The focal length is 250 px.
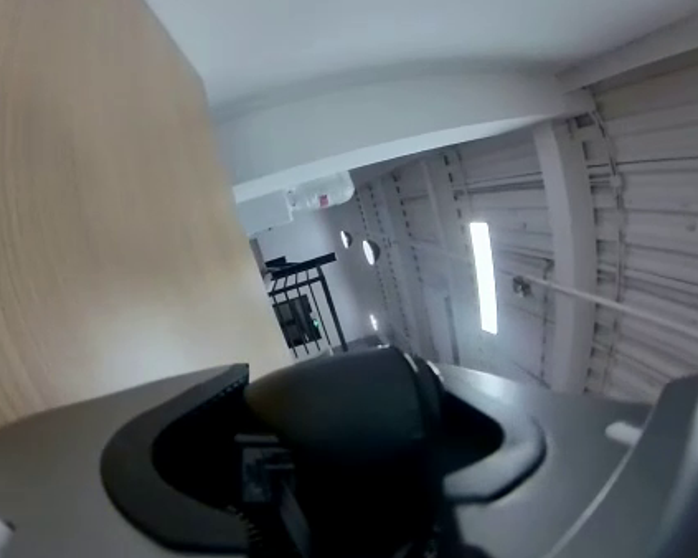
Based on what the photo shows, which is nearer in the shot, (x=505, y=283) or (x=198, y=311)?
(x=198, y=311)

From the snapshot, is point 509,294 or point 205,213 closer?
point 205,213

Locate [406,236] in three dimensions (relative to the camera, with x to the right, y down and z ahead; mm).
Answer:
(1037, -737, 4377)

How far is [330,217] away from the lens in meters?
4.685

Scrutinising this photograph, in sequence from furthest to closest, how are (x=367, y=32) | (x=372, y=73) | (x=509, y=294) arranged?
(x=509, y=294), (x=372, y=73), (x=367, y=32)

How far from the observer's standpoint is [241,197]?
3.576 feet

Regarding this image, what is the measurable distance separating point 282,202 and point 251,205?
196 mm

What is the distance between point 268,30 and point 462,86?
0.867 metres

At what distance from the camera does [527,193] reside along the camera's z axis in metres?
1.985

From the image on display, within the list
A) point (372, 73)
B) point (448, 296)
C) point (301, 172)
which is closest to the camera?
point (372, 73)

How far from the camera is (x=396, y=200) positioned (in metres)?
4.297

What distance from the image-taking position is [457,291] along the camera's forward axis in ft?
12.181

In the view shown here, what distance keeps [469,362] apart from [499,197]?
9.483ft

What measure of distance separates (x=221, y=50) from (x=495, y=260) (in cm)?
310.7

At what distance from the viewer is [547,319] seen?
7.337ft

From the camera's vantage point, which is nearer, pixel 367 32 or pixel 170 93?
pixel 170 93

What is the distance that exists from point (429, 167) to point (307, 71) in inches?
110.00

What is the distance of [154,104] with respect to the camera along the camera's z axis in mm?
203

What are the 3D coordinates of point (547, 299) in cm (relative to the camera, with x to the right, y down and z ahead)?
(194.6, 24.3, 216.8)

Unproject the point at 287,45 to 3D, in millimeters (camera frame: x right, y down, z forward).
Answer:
(-134, -563, 437)

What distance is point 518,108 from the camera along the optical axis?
0.919 m

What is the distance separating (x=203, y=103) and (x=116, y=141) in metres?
0.421

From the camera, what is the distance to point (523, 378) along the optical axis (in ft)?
9.228
